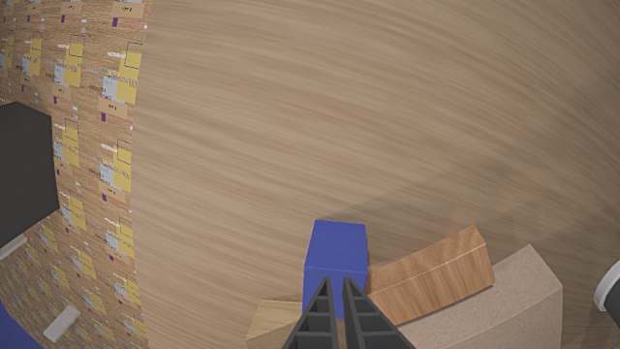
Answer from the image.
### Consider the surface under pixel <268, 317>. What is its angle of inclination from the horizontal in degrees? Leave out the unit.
90

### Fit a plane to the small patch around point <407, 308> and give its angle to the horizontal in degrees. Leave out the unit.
0

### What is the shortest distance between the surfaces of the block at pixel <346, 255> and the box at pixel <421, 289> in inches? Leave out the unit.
0.3

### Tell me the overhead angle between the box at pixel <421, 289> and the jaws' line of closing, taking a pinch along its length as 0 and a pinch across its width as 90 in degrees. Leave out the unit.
33

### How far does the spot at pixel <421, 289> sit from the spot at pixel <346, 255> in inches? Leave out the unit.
3.4

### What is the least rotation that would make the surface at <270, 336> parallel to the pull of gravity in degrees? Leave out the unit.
55

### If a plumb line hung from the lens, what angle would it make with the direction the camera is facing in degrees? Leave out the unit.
22

